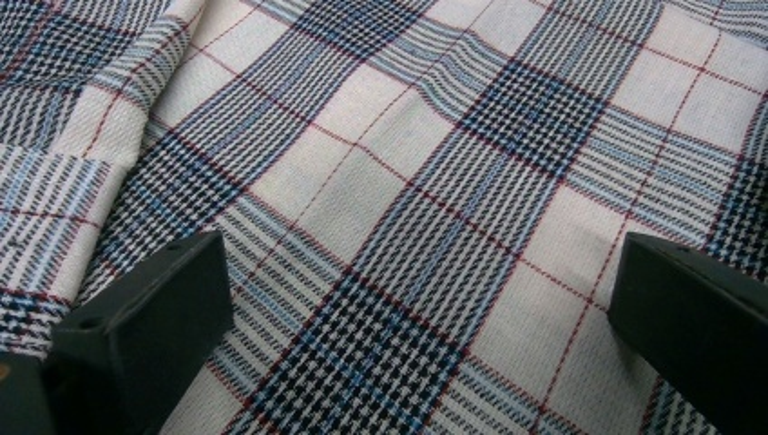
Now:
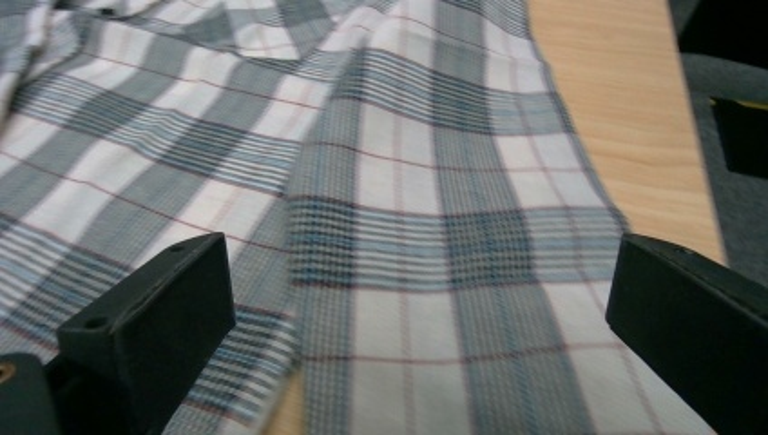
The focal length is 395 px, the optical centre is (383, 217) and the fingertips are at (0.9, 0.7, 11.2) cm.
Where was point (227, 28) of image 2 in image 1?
out of view
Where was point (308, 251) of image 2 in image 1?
out of view
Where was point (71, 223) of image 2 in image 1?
[338, 220]
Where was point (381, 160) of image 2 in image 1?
out of view
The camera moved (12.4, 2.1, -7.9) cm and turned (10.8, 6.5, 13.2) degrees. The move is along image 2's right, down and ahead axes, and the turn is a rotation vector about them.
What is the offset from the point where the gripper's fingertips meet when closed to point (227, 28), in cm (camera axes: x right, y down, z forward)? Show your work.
Match in image 1: out of view, so can't triangulate
Depth ≈ 28.1 cm
Right of the camera ≈ -11.2 cm
Down from the camera ≈ -13.6 cm
From the fingertips = (right, down, depth) − fingertips = (-11.2, -13.6, 28.1) − (0.9, 0.7, 11.2) = (-12.1, -14.3, 16.9) cm
Between the fingers? no
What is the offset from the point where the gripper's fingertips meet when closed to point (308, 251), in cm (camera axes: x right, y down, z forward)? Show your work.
Match in image 1: out of view, so can't triangulate
Depth ≈ 15.2 cm
Right of the camera = (x − centre x) × depth ÷ focal length = (308 − 383) × 15.2 ÷ 395 = -2.9 cm
Down from the camera = (y − centre y) × depth ÷ focal length = (251 − 217) × 15.2 ÷ 395 = 1.3 cm
From the fingertips = (right, down, depth) − fingertips = (-2.9, 1.3, 15.2) − (0.9, 0.7, 11.2) = (-3.8, 0.6, 4.0) cm
Between the fingers? no
